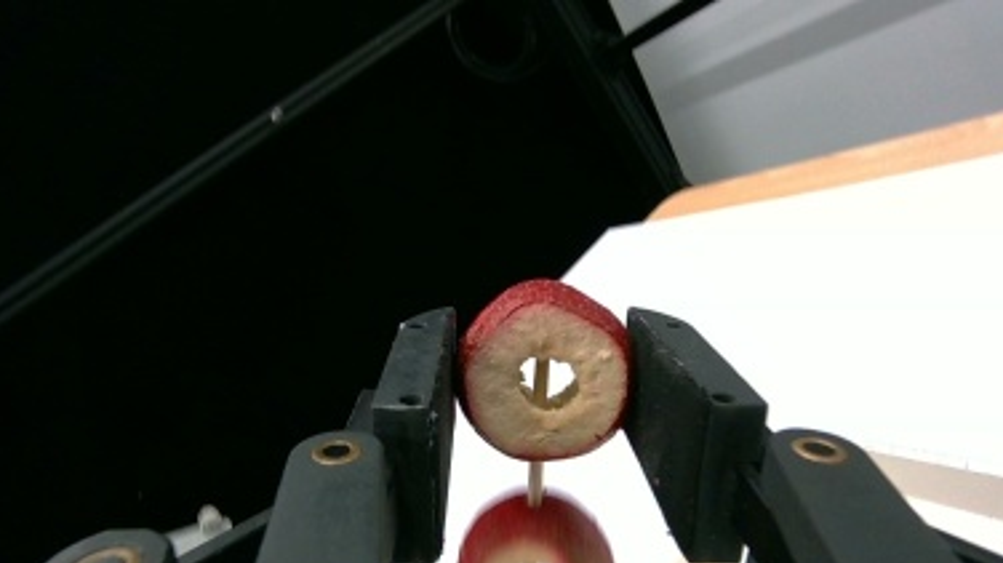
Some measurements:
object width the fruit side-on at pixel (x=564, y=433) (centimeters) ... 3
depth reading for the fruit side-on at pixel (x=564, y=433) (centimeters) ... 9
